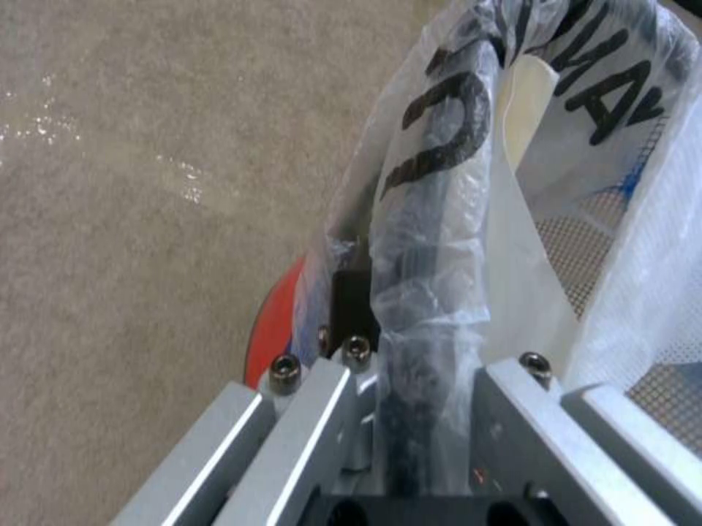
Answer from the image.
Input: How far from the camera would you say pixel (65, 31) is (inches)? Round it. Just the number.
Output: 21
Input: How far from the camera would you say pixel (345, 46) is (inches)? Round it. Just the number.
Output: 28
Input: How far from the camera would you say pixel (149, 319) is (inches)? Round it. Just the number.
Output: 16
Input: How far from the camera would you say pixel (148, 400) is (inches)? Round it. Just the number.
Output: 15
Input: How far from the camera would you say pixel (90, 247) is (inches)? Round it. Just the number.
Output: 17
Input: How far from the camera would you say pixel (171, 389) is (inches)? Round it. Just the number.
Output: 16
